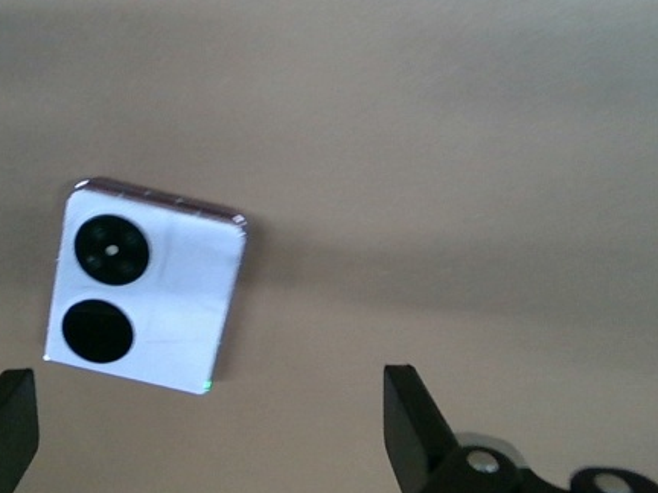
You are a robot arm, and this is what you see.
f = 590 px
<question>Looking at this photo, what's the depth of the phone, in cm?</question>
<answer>24.5 cm</answer>
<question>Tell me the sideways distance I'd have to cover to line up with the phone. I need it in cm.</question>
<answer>3.0 cm to the left</answer>
